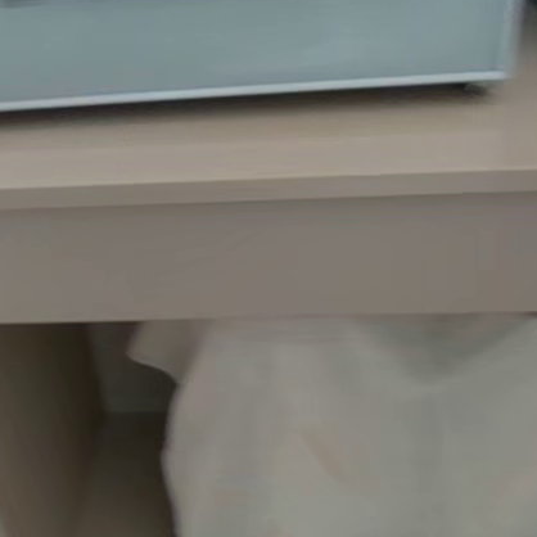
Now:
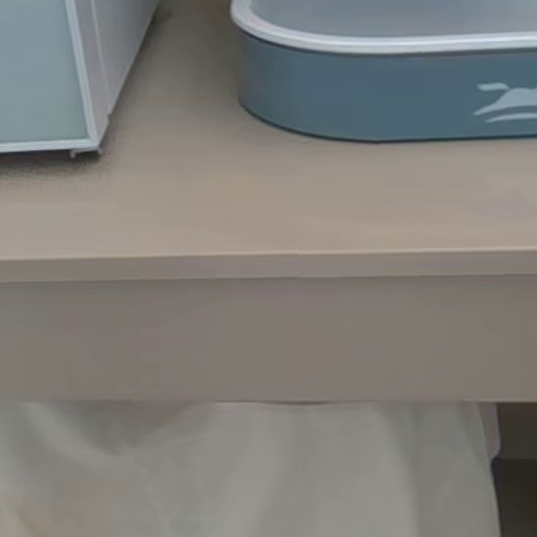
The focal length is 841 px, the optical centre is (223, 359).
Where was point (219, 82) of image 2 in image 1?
out of view
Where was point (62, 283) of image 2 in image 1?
[516, 193]
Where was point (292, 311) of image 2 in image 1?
out of view
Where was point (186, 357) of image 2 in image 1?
out of view
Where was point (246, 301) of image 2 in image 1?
out of view
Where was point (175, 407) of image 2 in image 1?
[490, 336]
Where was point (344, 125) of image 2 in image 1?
out of view
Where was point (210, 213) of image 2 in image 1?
out of view
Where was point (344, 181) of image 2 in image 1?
out of view
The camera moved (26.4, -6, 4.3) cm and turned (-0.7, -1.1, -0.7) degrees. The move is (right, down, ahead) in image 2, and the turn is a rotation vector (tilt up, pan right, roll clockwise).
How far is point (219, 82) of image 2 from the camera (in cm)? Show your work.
In image 1: out of view, so can't triangulate
Depth ~ 59.6 cm
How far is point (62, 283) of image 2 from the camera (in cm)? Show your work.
In image 1: (516, 193)
Lens distortion: small
Corrected for the turn = (516, 193) rotated by (0.7, 1.1, 0.7) degrees = (537, 185)
Shift in x = 537 - 62 = 475 px
Pixels from centre = 537 - 223 = 314 px
Depth = (focal length * move right - pixels from centre * move ahead) / shift = (841 * 26.4 - 314 * 4.3) / 475 = (22202.4 - 1350.2) / 475 = 20852.2 / 475 = 43.9 cm
